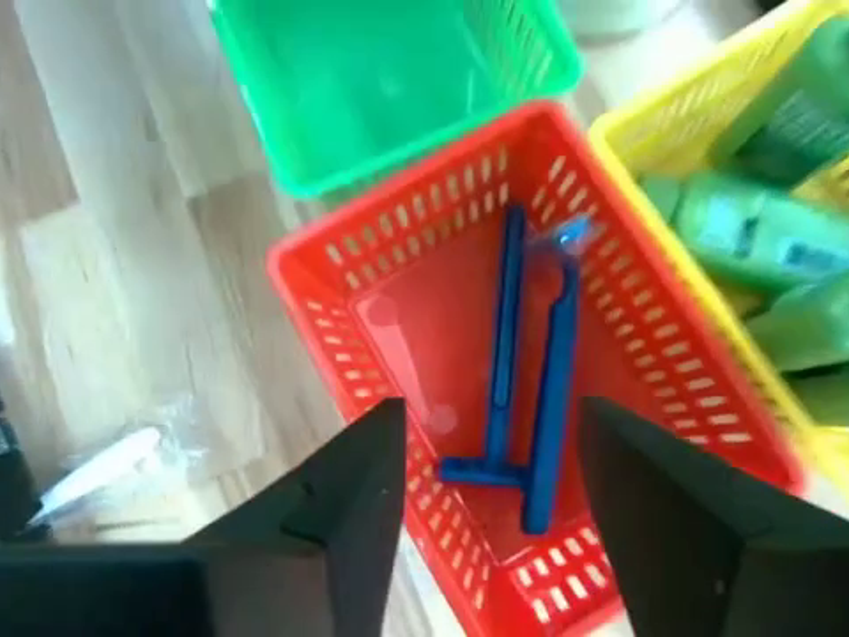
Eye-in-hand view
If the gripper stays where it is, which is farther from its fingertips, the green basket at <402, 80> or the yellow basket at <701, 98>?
the green basket

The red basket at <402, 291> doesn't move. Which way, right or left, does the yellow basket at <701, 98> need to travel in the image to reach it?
left

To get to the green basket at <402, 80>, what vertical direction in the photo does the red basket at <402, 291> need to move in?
up

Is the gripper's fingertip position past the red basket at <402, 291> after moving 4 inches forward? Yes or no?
no

